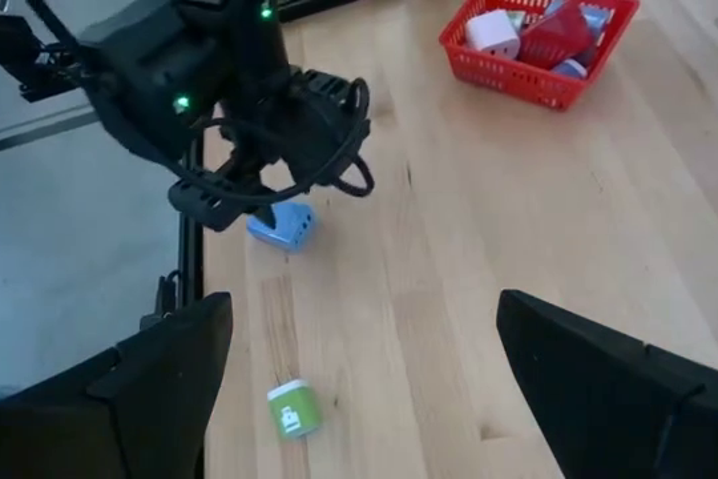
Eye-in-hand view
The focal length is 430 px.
Operator: Please report the distance between the lens and the blue block located at 282,224. (Unit: mm) Digits only.
Robot: 432
Operator: Does reaching the blue block located at 282,224 mean moving the hand left or right?
Robot: left
